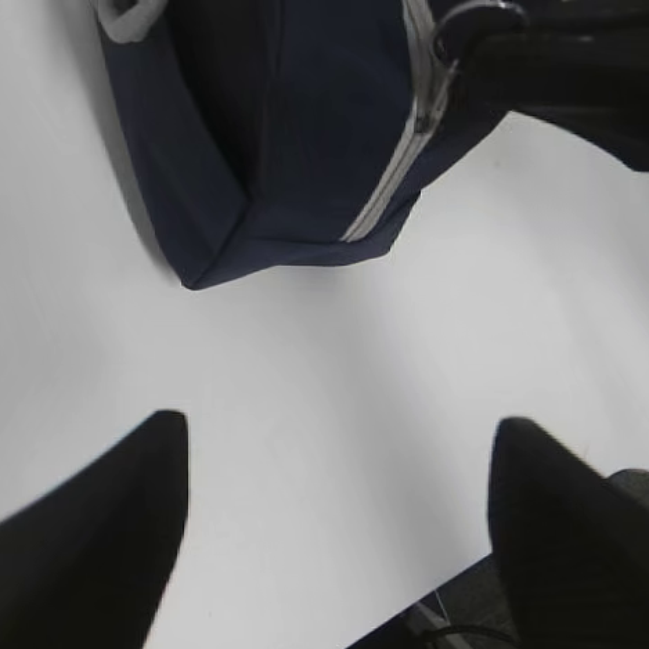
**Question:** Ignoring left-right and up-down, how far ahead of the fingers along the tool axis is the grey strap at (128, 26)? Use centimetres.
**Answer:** 25.6 cm.

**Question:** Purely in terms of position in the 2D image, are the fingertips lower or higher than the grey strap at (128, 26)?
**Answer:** Lower.

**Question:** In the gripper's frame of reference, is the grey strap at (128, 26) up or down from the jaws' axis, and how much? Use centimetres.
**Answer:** Up 8.1 cm.

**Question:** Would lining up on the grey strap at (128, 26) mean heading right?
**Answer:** Nope.

